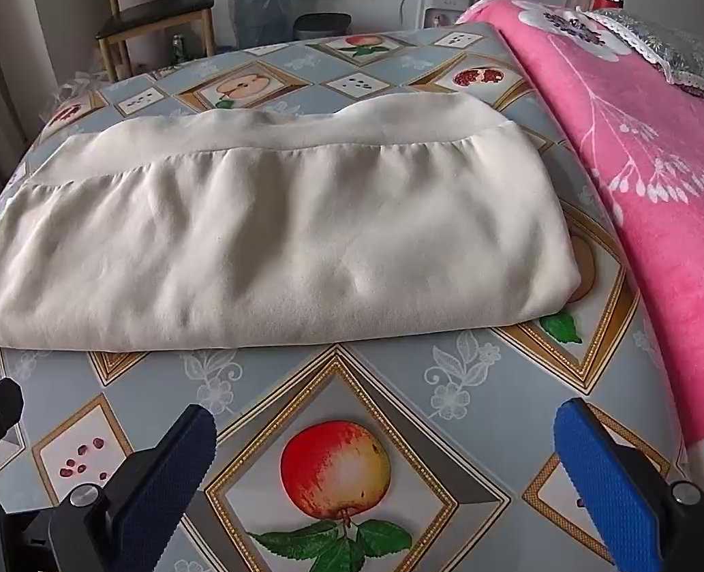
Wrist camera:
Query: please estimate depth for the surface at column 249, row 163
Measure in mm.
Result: About 289 millimeters.
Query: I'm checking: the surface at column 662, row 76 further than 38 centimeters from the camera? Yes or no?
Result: Yes.
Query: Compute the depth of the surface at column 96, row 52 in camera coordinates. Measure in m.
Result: About 1.361 meters.
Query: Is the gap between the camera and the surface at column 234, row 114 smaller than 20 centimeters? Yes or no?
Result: No.
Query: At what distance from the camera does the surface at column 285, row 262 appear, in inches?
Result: About 9.9 inches.
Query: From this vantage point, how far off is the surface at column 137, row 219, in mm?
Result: About 276 millimeters.
